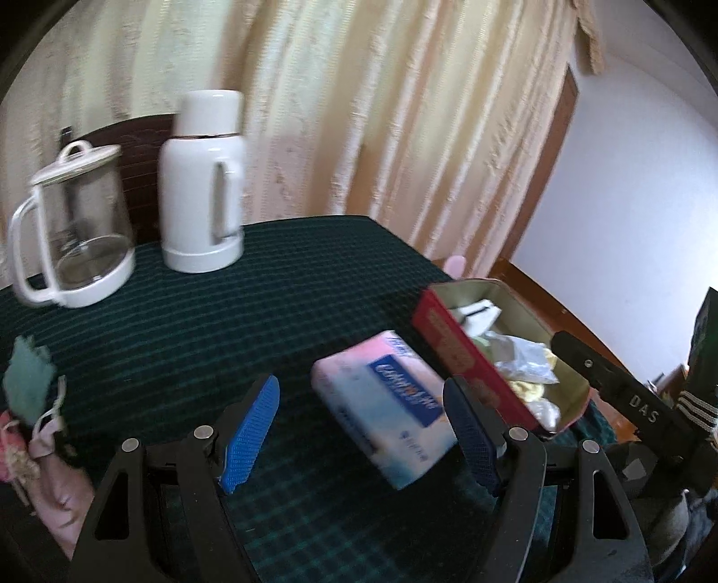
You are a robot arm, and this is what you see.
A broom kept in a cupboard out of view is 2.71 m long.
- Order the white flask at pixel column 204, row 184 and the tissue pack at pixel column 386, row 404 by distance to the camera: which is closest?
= tissue pack
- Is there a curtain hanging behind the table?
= Yes, a curtain hangs behind the table.
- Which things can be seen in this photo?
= In view are a glass jug, a white flask, a pack of tissues, an open red box holding small items, a table with a dark checked cover, a curtain, some pink and teal fabric items, and black gripper parts with blue pads.
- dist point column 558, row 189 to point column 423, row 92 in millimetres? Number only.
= 2075
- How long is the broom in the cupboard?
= The broom is 2.71 m long.
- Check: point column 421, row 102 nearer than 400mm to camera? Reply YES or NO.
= NO.
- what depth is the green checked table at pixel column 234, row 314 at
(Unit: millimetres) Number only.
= 299
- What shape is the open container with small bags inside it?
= It is rectangular.
